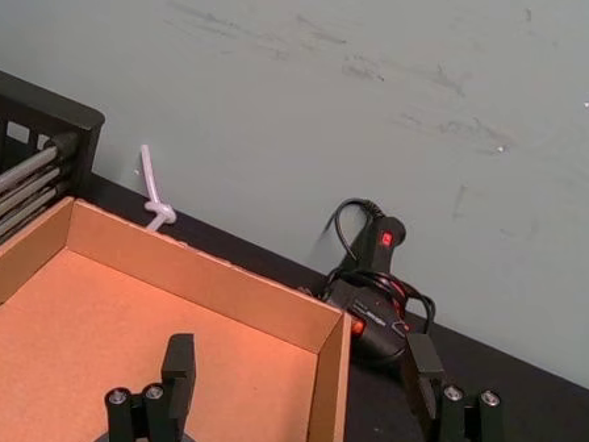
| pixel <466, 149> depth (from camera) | 385 mm |
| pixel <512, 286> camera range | 427 mm |
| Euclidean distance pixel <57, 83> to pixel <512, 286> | 411 mm |
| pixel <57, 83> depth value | 421 mm |
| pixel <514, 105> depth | 366 mm |
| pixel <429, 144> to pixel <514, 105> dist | 64 mm |
